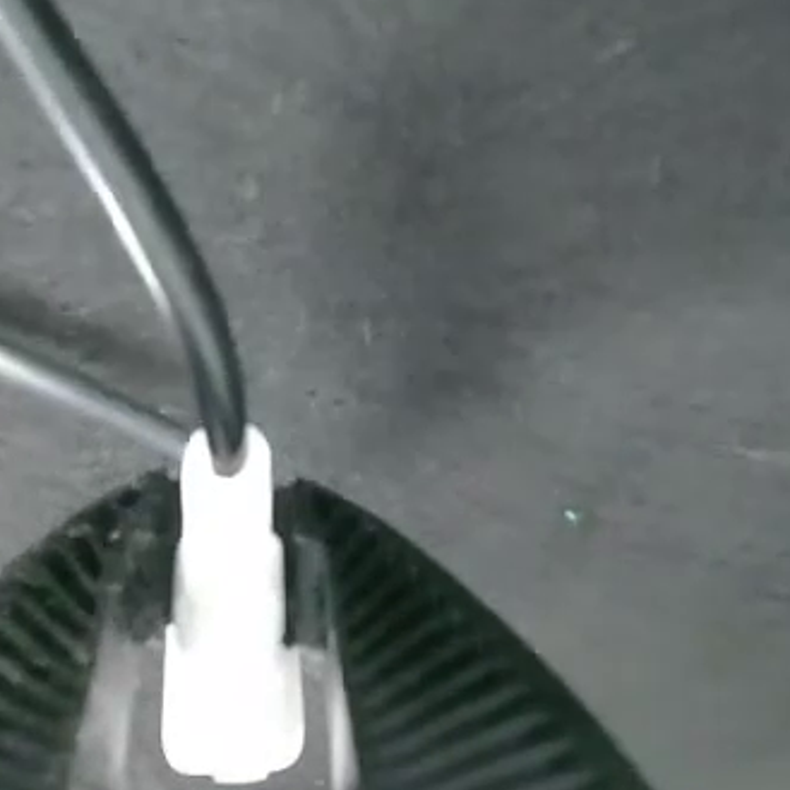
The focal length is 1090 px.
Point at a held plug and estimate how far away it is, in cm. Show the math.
Position in the image: (236, 639)
Endpoints: (231, 476), (231, 783)
Span in the image = 783 - 476 = 307 px
True span ≈ 3.7 cm
Depth = focal length * true span / span in the image = 1090 * 3.7 / 307 = 13.1 cm
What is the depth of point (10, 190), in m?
0.122
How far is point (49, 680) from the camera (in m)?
0.096
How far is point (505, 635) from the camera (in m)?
0.103
